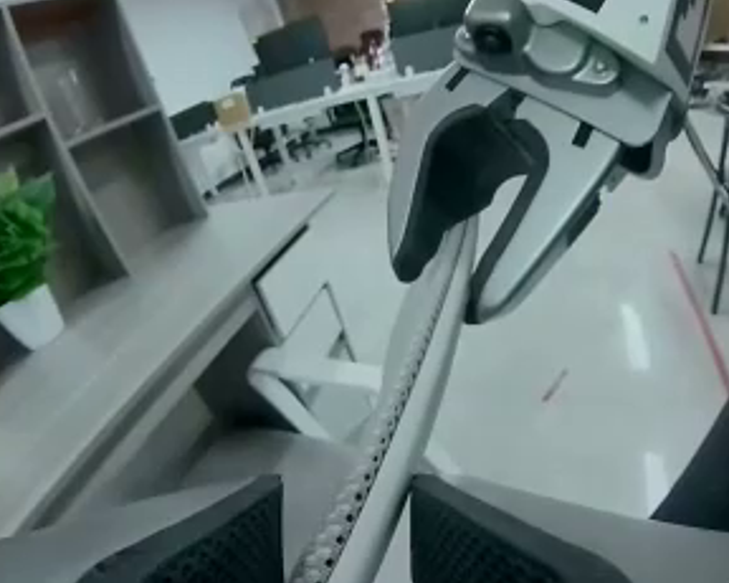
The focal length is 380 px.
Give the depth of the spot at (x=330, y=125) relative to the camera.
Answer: Around 3.94 metres.
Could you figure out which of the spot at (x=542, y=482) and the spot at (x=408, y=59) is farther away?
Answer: Probably the spot at (x=408, y=59).
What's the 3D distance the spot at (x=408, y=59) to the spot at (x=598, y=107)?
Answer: Somewhere around 2.52 metres.
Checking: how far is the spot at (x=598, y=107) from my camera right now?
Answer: 0.13 metres or so.
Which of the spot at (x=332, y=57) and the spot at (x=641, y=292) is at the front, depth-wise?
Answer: That would be the spot at (x=641, y=292).
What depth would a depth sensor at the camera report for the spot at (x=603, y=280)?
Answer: Its depth is about 1.38 metres.
